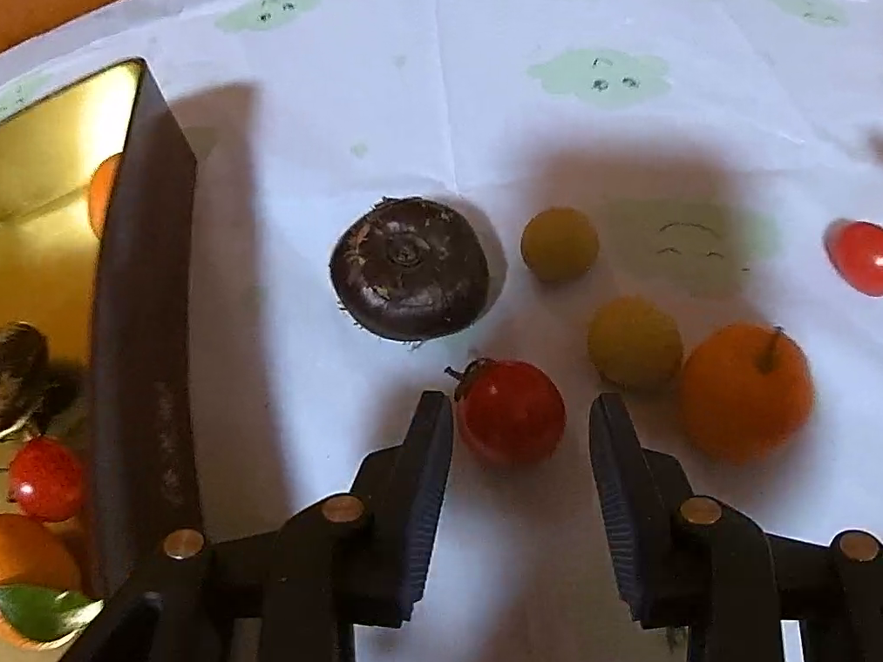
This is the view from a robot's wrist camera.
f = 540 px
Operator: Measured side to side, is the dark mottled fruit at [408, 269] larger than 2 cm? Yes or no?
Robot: yes
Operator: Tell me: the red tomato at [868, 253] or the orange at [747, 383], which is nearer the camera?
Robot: the orange
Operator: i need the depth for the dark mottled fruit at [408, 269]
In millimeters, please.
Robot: 148 mm
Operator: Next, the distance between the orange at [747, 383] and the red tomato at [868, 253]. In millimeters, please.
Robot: 91 mm
